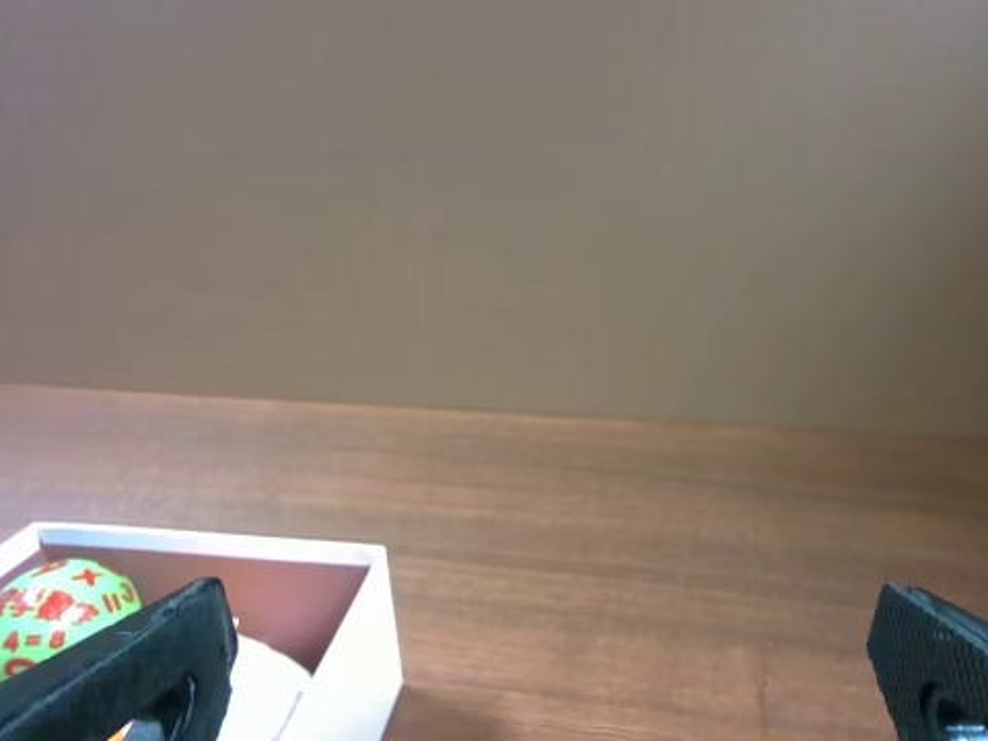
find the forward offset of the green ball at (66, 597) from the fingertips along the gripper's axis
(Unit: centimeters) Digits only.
16.0
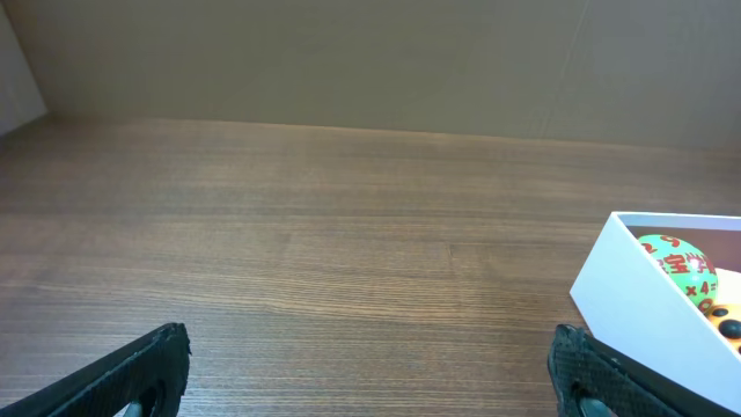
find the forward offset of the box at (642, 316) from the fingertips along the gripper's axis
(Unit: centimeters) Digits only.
12.1
